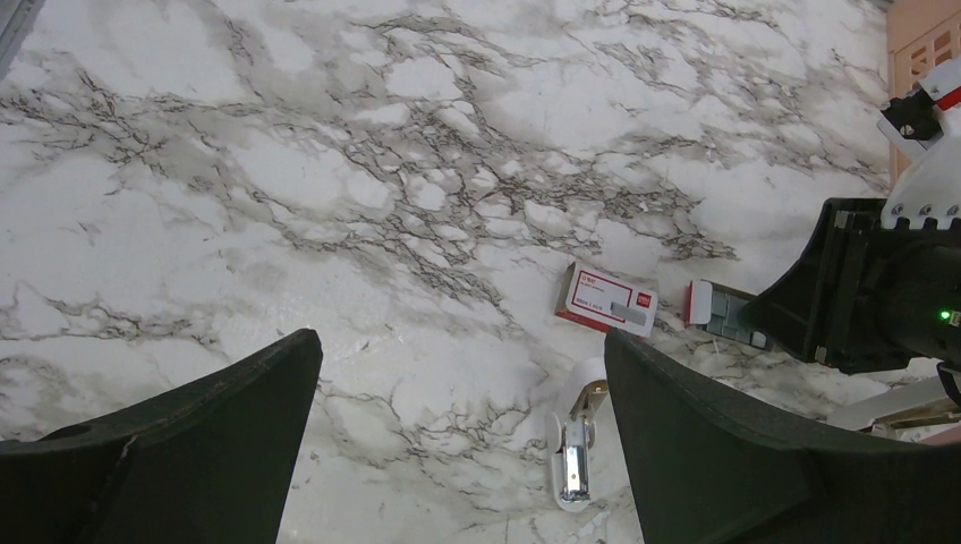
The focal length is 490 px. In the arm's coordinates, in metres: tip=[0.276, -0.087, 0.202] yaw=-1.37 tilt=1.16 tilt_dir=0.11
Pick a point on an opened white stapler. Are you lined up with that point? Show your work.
Opened white stapler: at (577, 453)
Going straight down, the gripper lands at: (414, 382)
Error right in the picture ≈ 0.104 m
Error up in the picture ≈ -0.046 m
Picture right, in the arm's axes = (cos(yaw), sin(yaw)) = (cos(-1.37), sin(-1.37)) = (0.199, -0.980)
Picture up, in the arm's axes = (-sin(yaw), cos(yaw)) = (0.980, 0.199)
Move = error right · picture right + error up · picture up = 0.104 · (0.199, -0.980) + (-0.046) · (0.980, 0.199) = (-0.024, -0.111) m
New position = tip + move = (0.276, -0.087) + (-0.024, -0.111) = (0.252, -0.198) m
Length of the move = √((-0.024)² + (-0.111)²) = 0.114 m
Lined up (within 0.02 m)? 0.114 ≥ 0.02, so no
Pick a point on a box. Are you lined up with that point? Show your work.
Box: at (606, 300)
Going straight down, the gripper lands at: (414, 382)
Error right in the picture ≈ 0.133 m
Error up in the picture ≈ 0.058 m
Picture right, in the arm's axes = (cos(yaw), sin(yaw)) = (cos(-1.37), sin(-1.37)) = (0.199, -0.980)
Picture up, in the arm's axes = (-sin(yaw), cos(yaw)) = (0.980, 0.199)
Move = error right · picture right + error up · picture up = 0.133 · (0.199, -0.980) + 0.058 · (0.980, 0.199) = (0.083, -0.119) m
New position = tip + move = (0.276, -0.087) + (0.083, -0.119) = (0.359, -0.206) m
Length of the move = √(0.083² + (-0.119)²) = 0.145 m
Lined up (within 0.02 m)? 0.145 ≥ 0.02, so no
